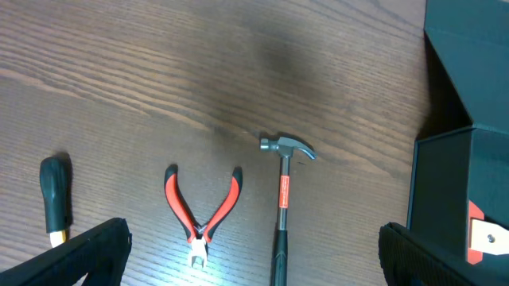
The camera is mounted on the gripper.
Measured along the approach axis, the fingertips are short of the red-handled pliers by 5 inches.
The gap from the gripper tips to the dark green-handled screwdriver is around 10 inches.
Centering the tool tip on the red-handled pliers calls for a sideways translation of 3 inches to the left.
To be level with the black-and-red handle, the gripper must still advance 6 inches.
